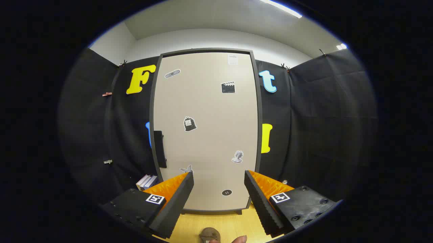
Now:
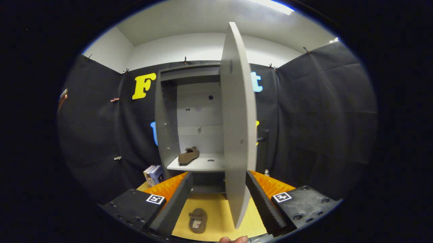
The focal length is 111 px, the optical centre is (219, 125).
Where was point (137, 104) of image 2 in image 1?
[131, 100]
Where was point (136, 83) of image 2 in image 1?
[132, 75]
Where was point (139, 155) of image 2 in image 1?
[131, 160]
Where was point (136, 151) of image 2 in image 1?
[129, 152]
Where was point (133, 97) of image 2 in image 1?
[127, 91]
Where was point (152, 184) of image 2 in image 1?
hidden
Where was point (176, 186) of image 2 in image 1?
on the gripper
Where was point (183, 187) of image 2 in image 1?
on the gripper
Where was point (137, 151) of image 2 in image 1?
[129, 153]
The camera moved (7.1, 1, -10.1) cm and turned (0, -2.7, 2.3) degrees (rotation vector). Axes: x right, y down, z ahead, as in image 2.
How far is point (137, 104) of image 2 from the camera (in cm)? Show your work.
In image 1: (131, 100)
Lens distortion: too large to triangulate
Estimated depth ≈ 81.2 cm
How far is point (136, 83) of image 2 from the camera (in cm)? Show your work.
In image 1: (132, 75)
Lens distortion: too large to triangulate
Estimated depth ≈ 80.6 cm
